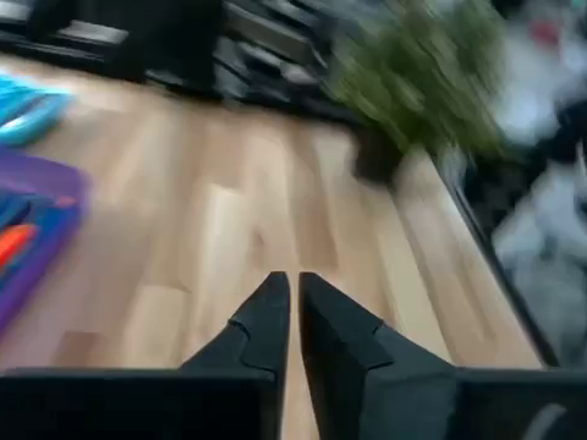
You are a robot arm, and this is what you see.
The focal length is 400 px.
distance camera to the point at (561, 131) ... 26.4 in
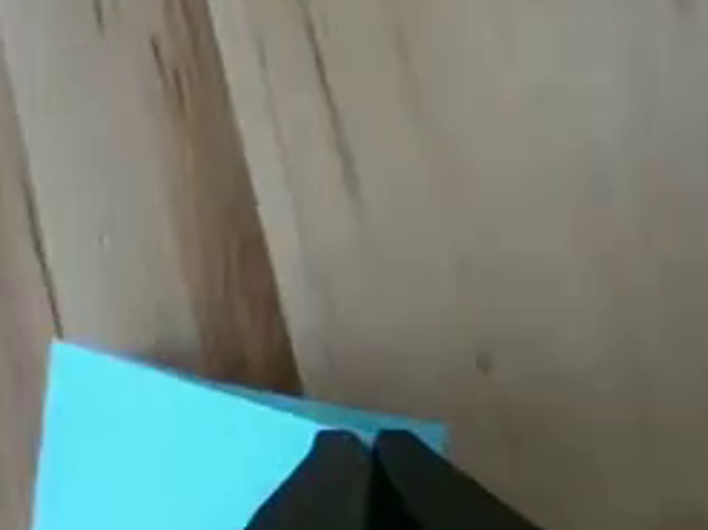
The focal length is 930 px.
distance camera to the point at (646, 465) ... 5.4 in
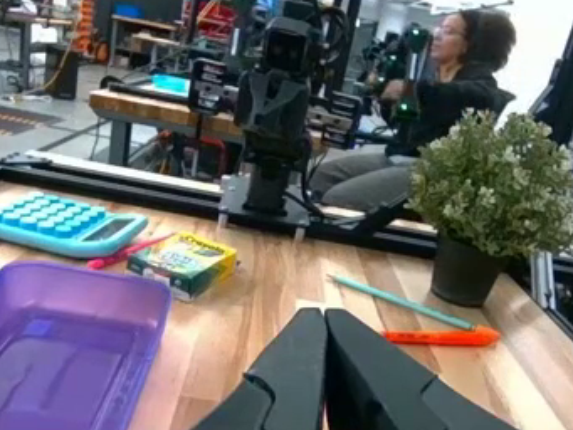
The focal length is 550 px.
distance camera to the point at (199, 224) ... 29.0 in
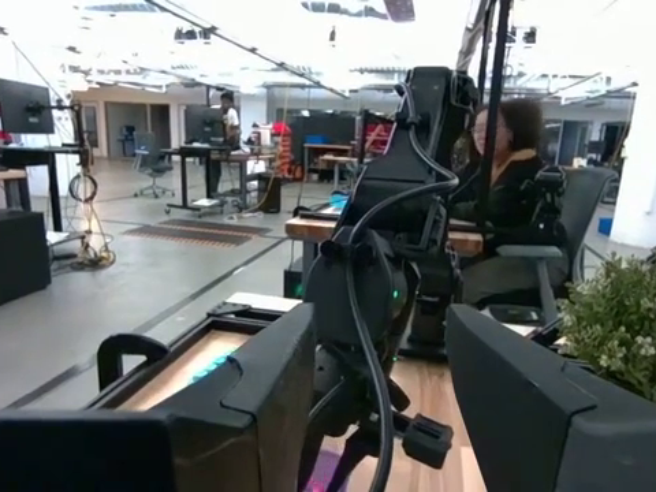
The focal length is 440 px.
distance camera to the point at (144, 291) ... 132.2 in
